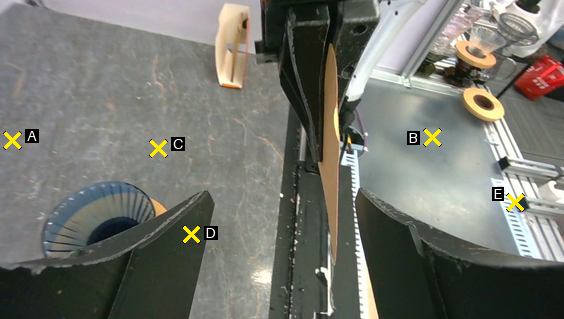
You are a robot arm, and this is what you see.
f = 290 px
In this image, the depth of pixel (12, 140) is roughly 501 mm.
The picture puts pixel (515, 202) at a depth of 649 mm.
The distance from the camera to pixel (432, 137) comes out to 718 mm.
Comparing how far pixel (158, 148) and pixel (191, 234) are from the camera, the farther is pixel (158, 148).
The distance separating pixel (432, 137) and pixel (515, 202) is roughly 230 mm.
